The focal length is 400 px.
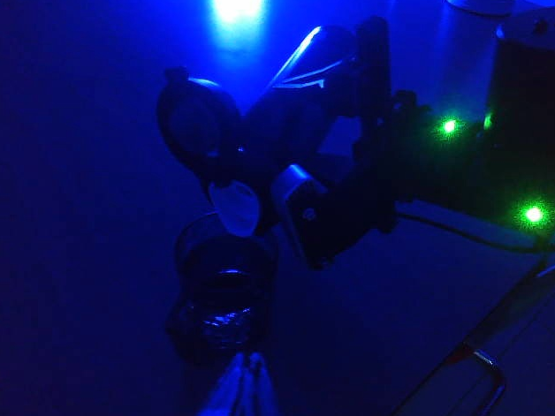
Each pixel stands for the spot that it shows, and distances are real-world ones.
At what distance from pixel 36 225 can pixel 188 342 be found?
0.252 metres

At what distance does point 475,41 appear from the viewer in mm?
848

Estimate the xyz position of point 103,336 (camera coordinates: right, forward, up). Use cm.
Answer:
(-14.7, 34.6, -11.0)

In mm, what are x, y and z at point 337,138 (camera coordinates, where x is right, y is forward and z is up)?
(85, 571, 100)

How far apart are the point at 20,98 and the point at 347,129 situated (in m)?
0.475

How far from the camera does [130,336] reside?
0.347 m

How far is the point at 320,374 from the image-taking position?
33.0cm

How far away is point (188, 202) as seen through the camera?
463 millimetres

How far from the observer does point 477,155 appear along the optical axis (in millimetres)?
224

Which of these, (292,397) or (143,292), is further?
(143,292)

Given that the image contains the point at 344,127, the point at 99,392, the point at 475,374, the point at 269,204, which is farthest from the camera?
the point at 475,374

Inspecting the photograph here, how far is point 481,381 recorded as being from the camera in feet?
3.534

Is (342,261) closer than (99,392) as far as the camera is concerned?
No

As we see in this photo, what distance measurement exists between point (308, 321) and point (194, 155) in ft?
0.617

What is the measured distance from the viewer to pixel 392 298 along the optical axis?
38.5cm

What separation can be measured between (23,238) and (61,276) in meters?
0.070

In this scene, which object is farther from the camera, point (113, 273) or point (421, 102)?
point (421, 102)

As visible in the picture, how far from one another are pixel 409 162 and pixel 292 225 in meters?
0.080

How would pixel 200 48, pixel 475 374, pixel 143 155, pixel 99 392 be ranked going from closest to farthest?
1. pixel 99 392
2. pixel 143 155
3. pixel 200 48
4. pixel 475 374

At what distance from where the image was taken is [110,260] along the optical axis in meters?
0.400

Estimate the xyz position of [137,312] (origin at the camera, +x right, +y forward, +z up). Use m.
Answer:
(-0.125, 0.363, -0.093)

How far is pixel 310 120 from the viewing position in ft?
0.921

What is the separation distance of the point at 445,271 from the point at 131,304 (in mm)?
310
